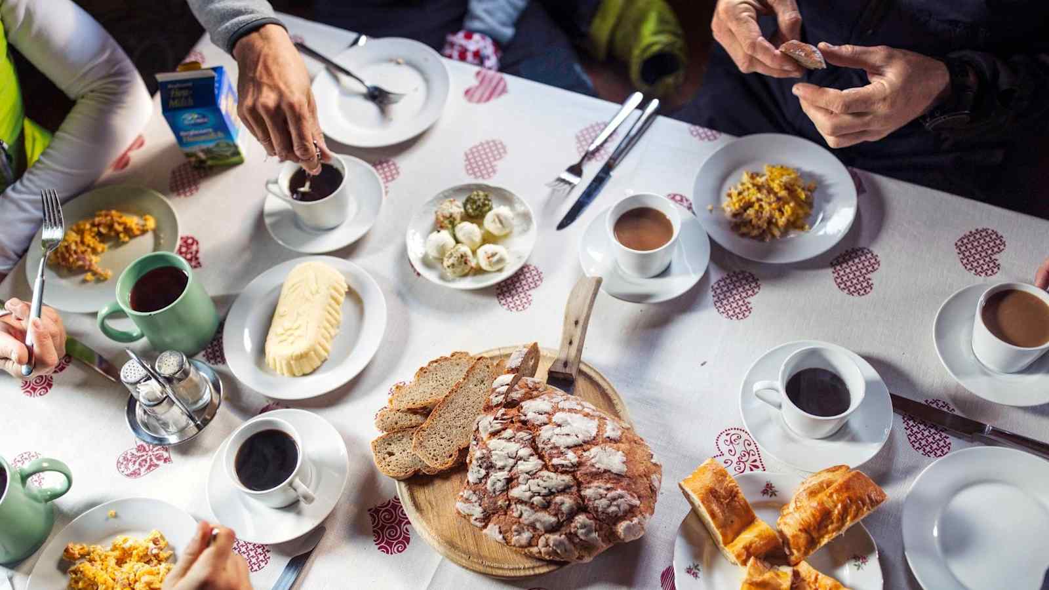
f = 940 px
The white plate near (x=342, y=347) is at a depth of 40 in.
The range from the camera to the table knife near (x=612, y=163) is 44 in.
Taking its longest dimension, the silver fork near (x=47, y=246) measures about 8 in.
